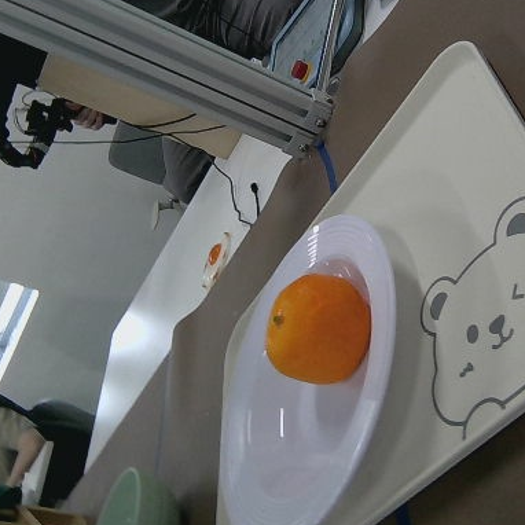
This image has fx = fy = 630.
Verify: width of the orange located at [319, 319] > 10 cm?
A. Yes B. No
B.
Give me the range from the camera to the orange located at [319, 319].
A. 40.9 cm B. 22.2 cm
A.
